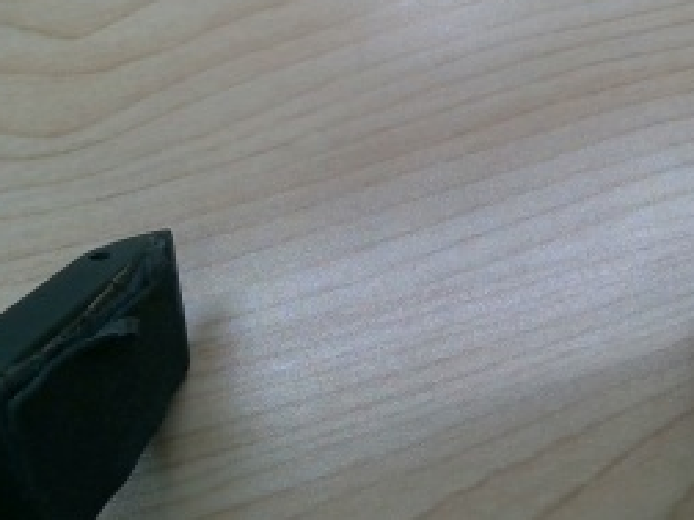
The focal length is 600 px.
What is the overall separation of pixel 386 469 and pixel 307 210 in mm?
47

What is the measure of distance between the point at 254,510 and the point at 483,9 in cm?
10.5

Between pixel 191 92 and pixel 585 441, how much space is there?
0.097 metres

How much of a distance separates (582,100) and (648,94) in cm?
1.3

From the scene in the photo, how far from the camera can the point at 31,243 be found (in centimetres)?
11.4

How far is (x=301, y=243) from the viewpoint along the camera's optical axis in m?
0.107

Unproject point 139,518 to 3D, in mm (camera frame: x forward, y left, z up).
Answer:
(94, 31, -39)

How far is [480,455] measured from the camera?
0.091 m

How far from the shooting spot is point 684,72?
0.367 feet

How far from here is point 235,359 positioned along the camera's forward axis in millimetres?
101

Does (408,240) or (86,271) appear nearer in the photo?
(86,271)

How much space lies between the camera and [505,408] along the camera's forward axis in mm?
93

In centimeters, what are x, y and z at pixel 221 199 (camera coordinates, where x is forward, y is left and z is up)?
(11.3, 2.3, 1.1)

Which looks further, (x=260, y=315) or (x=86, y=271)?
(x=260, y=315)

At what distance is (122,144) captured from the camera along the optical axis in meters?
0.120

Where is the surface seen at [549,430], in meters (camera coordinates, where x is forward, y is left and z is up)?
(0.091, -0.032, -0.027)

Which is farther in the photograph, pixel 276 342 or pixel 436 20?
pixel 436 20

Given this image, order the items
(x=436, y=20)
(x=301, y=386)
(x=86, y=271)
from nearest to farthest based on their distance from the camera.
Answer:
(x=86, y=271), (x=301, y=386), (x=436, y=20)

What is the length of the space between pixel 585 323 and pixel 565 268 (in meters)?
0.010

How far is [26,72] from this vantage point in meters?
0.129

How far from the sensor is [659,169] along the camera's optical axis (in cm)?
10.5

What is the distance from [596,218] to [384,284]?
0.130 feet

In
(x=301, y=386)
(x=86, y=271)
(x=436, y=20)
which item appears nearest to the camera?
(x=86, y=271)
